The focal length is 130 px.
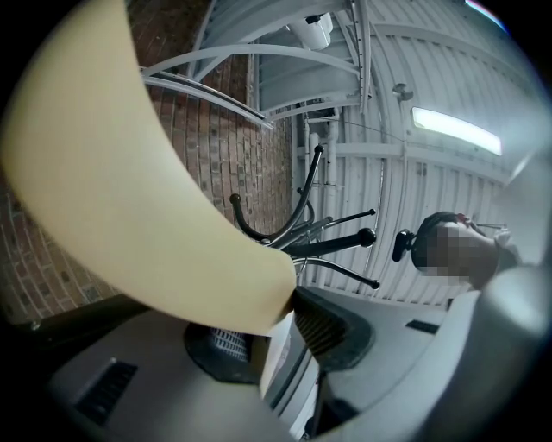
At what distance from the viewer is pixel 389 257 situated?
1347 mm

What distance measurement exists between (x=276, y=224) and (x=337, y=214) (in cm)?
87.9

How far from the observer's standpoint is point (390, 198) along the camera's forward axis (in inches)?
47.85

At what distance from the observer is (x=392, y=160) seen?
109.7 cm

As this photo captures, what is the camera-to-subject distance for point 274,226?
1.201 metres

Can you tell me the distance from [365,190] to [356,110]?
986 millimetres

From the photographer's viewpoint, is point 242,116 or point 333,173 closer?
point 242,116

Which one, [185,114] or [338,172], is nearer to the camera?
[185,114]

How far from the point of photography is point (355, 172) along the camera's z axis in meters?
1.361

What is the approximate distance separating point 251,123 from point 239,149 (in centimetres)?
24.4

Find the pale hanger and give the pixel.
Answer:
(129, 198)

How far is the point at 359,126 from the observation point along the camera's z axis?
118.1cm

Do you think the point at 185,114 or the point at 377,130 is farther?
the point at 377,130

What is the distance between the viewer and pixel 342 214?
61.44 inches

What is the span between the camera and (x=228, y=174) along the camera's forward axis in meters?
0.683

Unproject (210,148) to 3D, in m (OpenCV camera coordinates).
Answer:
(-0.334, -0.371, 0.557)

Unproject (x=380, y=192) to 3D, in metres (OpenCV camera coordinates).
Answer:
(1.214, -0.353, 1.265)

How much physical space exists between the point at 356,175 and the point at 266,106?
1261 millimetres
